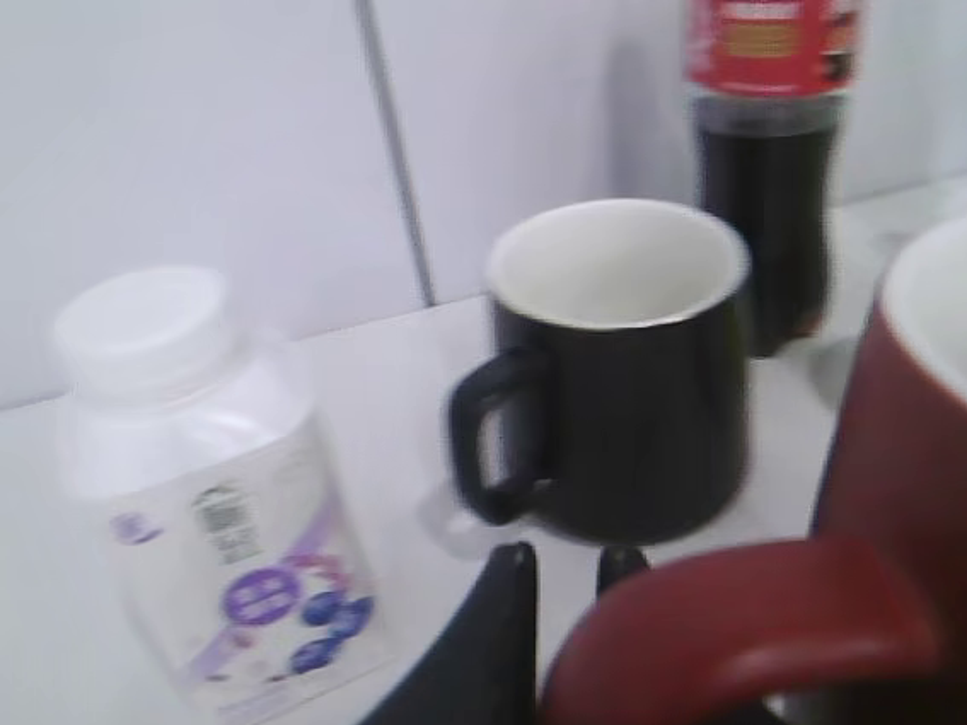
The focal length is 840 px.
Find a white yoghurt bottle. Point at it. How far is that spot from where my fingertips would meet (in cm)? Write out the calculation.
Where the fingertips would meet: at (565, 627), depth ≈ 12.0 cm
White yoghurt bottle: at (212, 495), depth ≈ 19.2 cm
Forward = object depth − fingertip depth = 19.2 − 12.0 = 7.2 cm
Right of the fingertips ≈ -7.9 cm
Down from the fingertips ≈ -0.9 cm
Distance = √(forward² + right² + down²) = √(7.2² + (-7.9)² + (-0.9)²) = 10.7 cm
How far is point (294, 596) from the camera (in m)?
0.217
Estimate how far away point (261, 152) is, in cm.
35.1
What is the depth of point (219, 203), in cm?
35.6
